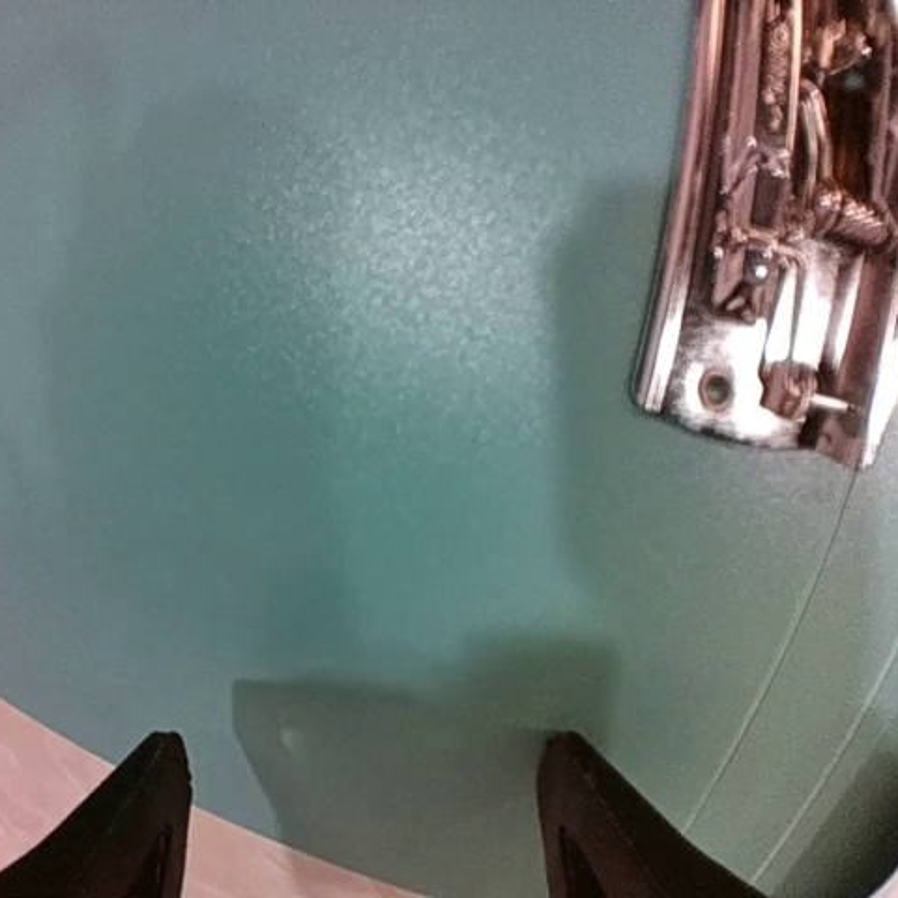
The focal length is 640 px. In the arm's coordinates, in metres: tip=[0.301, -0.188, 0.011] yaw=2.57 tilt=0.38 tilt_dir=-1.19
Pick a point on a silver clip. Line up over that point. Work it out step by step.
Silver clip: at (775, 332)
Where the gripper would land: (385, 727)
Error right in the image ≈ 0.053 m
Error up in the image ≈ 0.070 m
Image right, in the arm's axes = (cos(yaw), sin(yaw)) = (cos(2.57), sin(2.57)) = (-0.841, 0.541)
Image up, in the arm's axes = (-sin(yaw), cos(yaw)) = (-0.541, -0.841)
Move = error right × image right + error up × image up = 0.053 × (-0.841, 0.541) + 0.070 × (-0.541, -0.841) = (-0.082, -0.030) m
Target = tip + move = (0.301, -0.188) + (-0.082, -0.030) = (0.219, -0.218) m
Distance to move = √((-0.082)² + (-0.030)²) = 0.087 m
Lined up before moving (within 0.02 m)? 0.087 ≥ 0.02, so no
